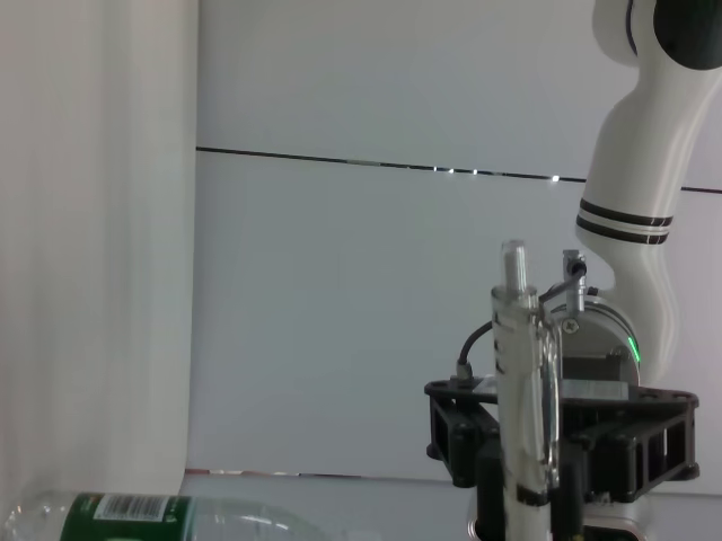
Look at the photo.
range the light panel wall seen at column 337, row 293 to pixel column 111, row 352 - 38.2 centimetres
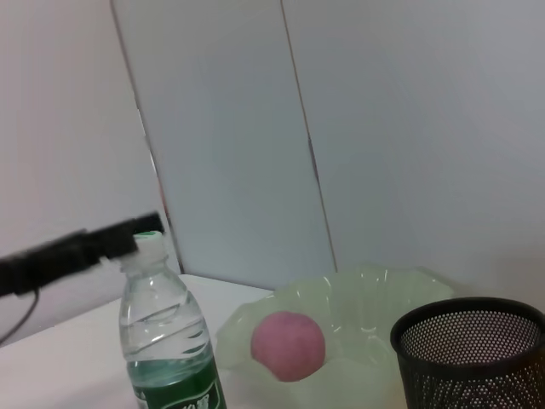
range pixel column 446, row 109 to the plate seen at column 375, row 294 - 20.0 centimetres
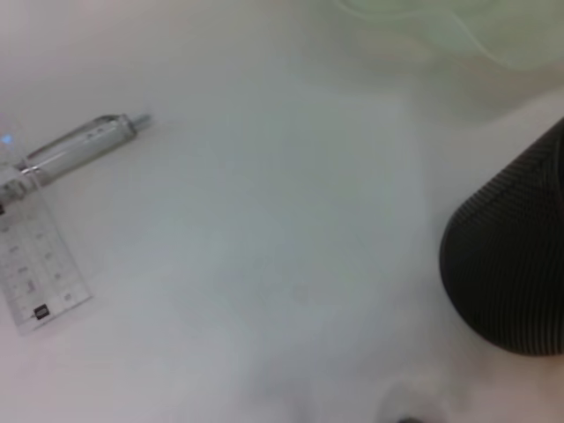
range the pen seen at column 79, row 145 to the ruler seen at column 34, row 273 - 6.0 centimetres
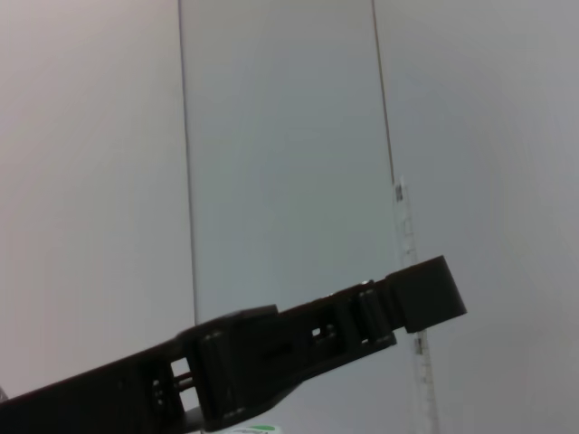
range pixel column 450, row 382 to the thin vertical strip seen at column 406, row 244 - 13.3 centimetres
